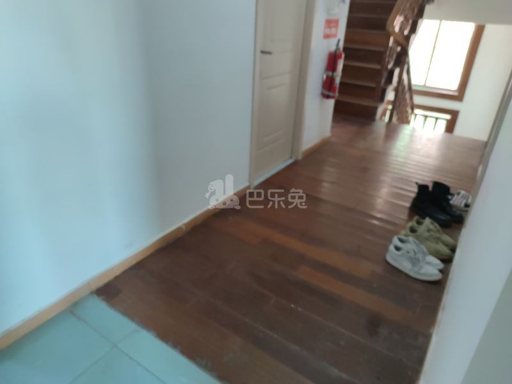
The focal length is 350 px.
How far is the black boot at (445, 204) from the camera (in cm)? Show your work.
Opposite edges: (433, 181), (455, 223)
Physical size across the view ≈ 32.8 cm
Apparent size = √((455 − 433)² + (223 − 181)²) = 47 px
Distance from the camera = focal length × physical size ÷ apparent size = 350 × 32.8 ÷ 47 = 244.3 cm
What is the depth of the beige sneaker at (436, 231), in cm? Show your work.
Opposite edges: (413, 217), (456, 244)
Physical size across the view ≈ 31.5 cm
Apparent size = √((456 − 413)² + (244 − 217)²) = 51 px
Distance from the camera = focal length × physical size ÷ apparent size = 350 × 31.5 ÷ 51 = 216.2 cm
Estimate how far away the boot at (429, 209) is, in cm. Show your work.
Opposite edges: (416, 183), (447, 227)
Physical size across the view ≈ 34.1 cm
Apparent size = √((447 − 416)² + (227 − 183)²) = 54 px
Distance from the camera = focal length × physical size ÷ apparent size = 350 × 34.1 ÷ 54 = 221.0 cm
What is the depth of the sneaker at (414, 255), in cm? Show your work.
Opposite edges: (389, 244), (442, 275)
Physical size across the view ≈ 33.7 cm
Apparent size = √((442 − 389)² + (275 − 244)²) = 61 px
Distance from the camera = focal length × physical size ÷ apparent size = 350 × 33.7 ÷ 61 = 193.4 cm
